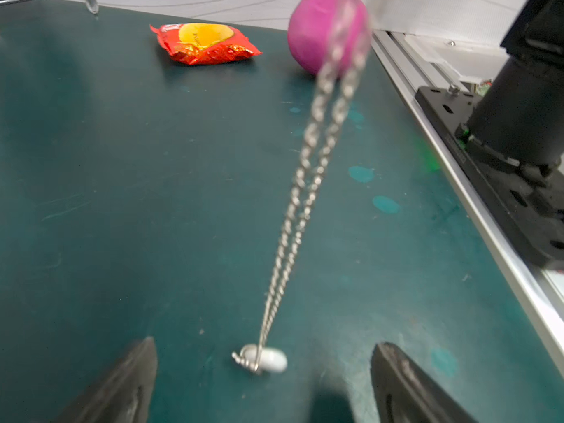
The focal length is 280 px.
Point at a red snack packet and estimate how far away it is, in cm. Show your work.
Location: (195, 42)
Endpoints: (160, 45), (249, 41)
Apparent span = √((249 - 160)² + (45 - 41)²) = 89 px
Actual span ≈ 9.3 cm
Depth = focal length · actual span / apparent span = 280 · 9.3 / 89 = 29.3 cm
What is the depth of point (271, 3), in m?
0.422
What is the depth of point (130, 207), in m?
0.154
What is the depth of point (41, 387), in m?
0.096
